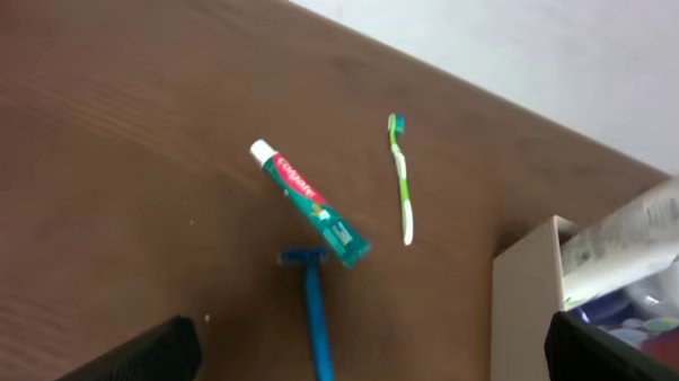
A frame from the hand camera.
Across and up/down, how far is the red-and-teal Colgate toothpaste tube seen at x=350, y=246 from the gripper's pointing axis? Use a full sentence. Aligning the claw with the red-and-teal Colgate toothpaste tube seen at x=350, y=246 in the end effector's frame takes 1.3 centimetres to the left and 10.7 centimetres down.
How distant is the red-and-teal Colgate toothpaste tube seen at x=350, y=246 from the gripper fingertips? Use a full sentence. The distance from the fingertips to the red-and-teal Colgate toothpaste tube is 23.4 centimetres.
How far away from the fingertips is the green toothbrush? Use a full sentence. The gap between the jaw tips and the green toothbrush is about 38.8 centimetres.
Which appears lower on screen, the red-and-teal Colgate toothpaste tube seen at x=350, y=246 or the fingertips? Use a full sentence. The fingertips are lower in the photo.
